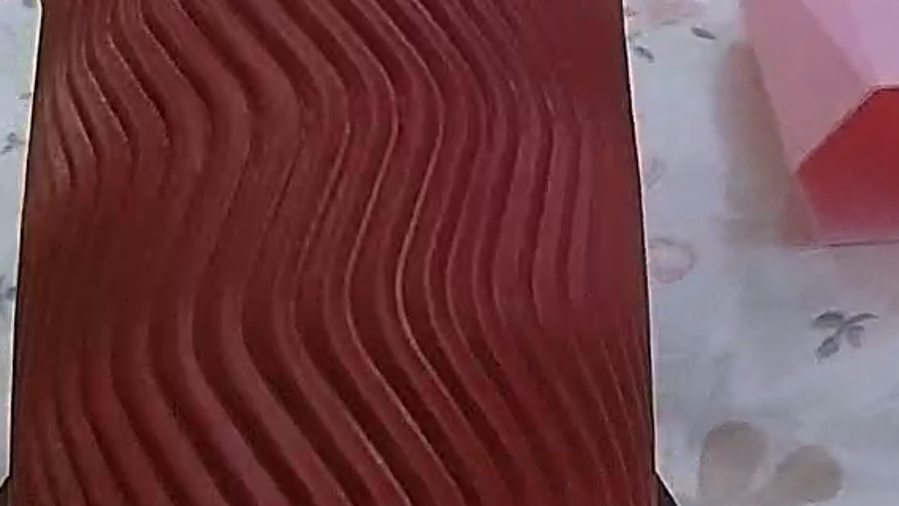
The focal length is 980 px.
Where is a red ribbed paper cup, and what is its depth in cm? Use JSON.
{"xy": [331, 410], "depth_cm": 7.8}
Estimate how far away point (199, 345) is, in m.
0.081
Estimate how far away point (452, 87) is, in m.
0.088
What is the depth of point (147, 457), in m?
0.080
